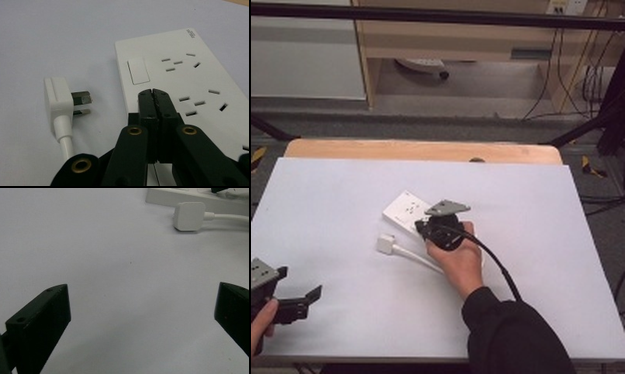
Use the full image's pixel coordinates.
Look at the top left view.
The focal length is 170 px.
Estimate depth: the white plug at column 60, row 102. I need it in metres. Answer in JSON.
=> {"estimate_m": 0.120}
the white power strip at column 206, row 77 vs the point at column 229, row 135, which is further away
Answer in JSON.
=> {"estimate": "white power strip at column 206, row 77"}
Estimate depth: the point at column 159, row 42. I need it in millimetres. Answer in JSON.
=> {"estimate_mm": 162}
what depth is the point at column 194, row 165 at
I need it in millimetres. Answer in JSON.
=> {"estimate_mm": 54}
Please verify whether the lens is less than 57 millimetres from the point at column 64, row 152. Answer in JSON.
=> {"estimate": false}
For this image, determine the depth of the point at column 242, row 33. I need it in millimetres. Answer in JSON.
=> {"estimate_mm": 195}
